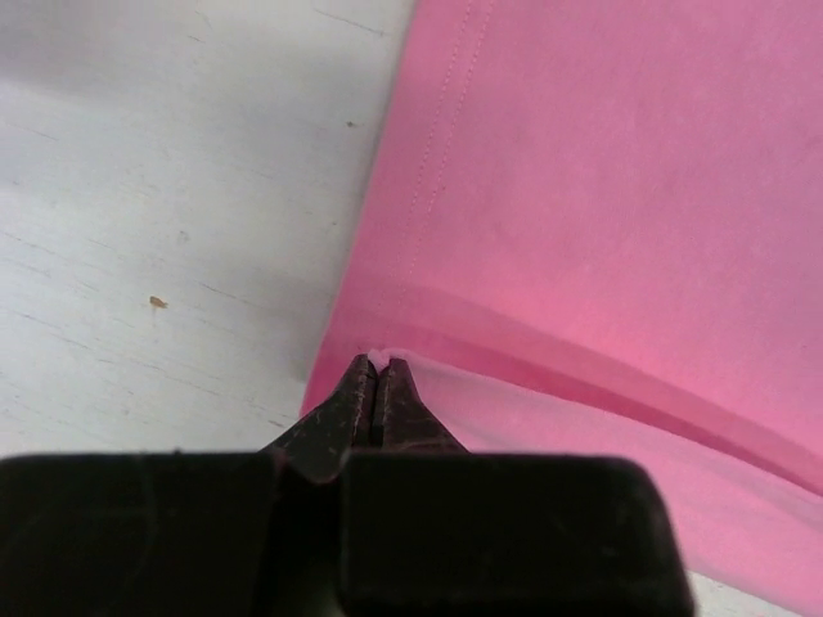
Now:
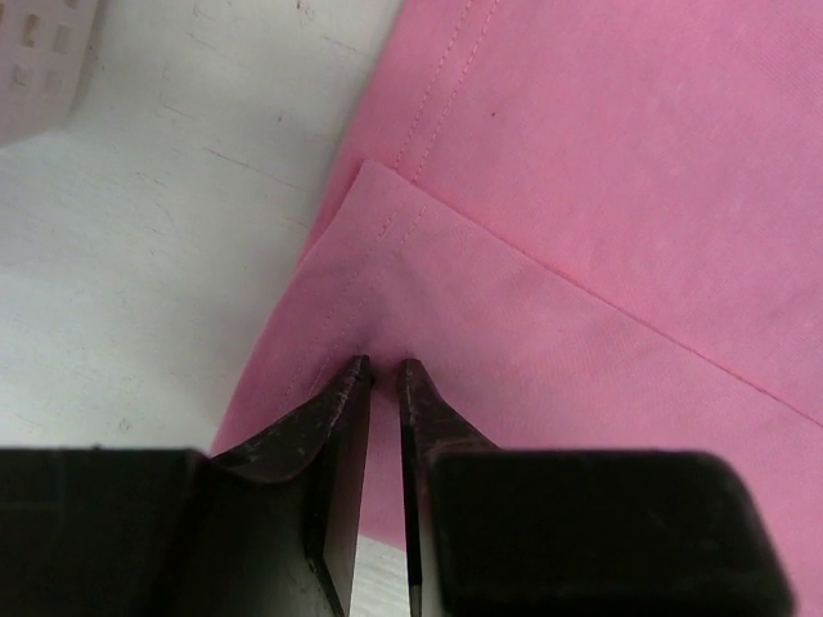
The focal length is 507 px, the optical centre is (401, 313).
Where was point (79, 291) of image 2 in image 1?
[133, 109]
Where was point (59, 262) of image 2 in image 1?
[114, 83]
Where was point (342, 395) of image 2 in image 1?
on the gripper
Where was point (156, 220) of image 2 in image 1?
[196, 29]
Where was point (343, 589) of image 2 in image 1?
on the gripper
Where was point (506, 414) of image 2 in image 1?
[526, 184]
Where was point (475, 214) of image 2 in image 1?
out of view
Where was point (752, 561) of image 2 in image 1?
on the gripper
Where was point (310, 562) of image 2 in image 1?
on the gripper
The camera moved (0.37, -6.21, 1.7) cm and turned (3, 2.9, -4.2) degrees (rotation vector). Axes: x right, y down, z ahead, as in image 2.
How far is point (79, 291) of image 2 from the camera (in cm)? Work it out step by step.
In image 1: (133, 109)
Lens distortion: small
Corrected for the turn = (133, 109) rotated by (-3, -2.9, 4.2) degrees = (120, 114)
Shift in y = 114 - 291 = -177 px
Pixels from centre = 114 - 313 = -199 px
Depth = (focal length × move down - pixels from centre × move ahead) / shift = (507 × (-6.21) - (-199) × 1.7) / (-177) = (-3148.47 - (-338.3)) / (-177) = -2810.17 / (-177) = 15.9 cm
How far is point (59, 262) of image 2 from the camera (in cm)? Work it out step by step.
In image 1: (114, 83)
Lens distortion: small
Corrected for the turn = (114, 83) rotated by (-3, -2.9, 4.2) degrees = (103, 87)
Shift in y = 87 - 262 = -175 px
Pixels from centre = 87 - 313 = -226 px
Depth = (focal length × move down - pixels from centre × move ahead) / shift = (507 × (-6.21) - (-226) × 1.7) / (-175) = (-3148.47 - (-384.2)) / (-175) = -2764.27 / (-175) = 15.8 cm
